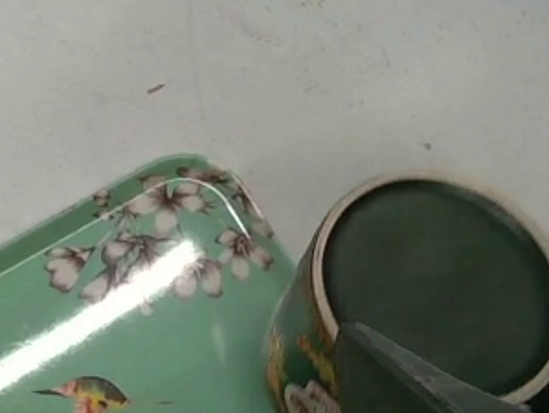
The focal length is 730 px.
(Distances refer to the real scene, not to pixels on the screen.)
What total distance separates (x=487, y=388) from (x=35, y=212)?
0.295 m

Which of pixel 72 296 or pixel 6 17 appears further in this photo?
pixel 6 17

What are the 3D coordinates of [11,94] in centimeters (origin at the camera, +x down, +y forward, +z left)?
(-7.5, 46.2, 17.3)

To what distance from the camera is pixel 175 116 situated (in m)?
0.478

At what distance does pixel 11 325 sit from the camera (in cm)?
42.7

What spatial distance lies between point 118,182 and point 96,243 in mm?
41

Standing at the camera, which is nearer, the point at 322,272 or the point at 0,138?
the point at 322,272

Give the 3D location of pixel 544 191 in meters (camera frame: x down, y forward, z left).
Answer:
(-0.009, 0.508, -0.175)

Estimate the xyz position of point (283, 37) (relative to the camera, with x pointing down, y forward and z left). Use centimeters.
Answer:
(-11.3, 50.2, -0.5)

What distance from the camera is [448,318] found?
0.932 feet

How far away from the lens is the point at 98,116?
18.46 inches

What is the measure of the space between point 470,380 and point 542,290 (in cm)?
4.5

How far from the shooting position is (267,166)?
481 mm

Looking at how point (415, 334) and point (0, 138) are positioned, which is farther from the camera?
point (0, 138)

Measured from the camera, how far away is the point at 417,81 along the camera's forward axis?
0.511 m

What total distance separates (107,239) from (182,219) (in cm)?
5.0

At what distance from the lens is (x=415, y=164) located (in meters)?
0.498

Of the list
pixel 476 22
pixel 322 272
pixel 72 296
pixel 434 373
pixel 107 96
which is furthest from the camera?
pixel 476 22

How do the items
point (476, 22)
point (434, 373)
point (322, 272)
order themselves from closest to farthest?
point (434, 373) < point (322, 272) < point (476, 22)

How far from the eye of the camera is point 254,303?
0.456 meters

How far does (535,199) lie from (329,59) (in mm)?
164

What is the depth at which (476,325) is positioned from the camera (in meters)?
0.284

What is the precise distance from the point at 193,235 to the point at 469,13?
24.6 cm
